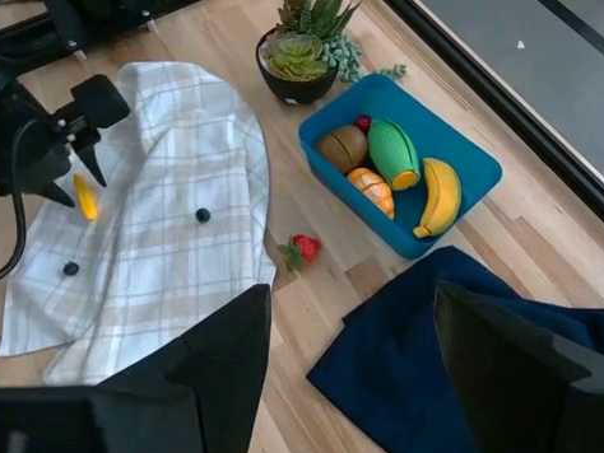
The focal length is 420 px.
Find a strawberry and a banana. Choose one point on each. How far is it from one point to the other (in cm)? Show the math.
Strawberry: at (301, 250), depth ≈ 42.0 cm
Banana: at (440, 214), depth ≈ 43.0 cm
Offset in the image plane ≈ 14.8 cm
Depth offset = 43.0 - 42.0 = 1.0 cm
Total distance = sqrt(offset in the image plane^2 + depth offset^2) = sqrt(14.8^2 + 1.0^2) = 14.8 cm
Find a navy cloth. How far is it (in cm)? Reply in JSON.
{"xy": [377, 373], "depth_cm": 39.1}
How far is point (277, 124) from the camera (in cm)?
52.0
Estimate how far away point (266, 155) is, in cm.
49.5
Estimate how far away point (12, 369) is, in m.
0.406
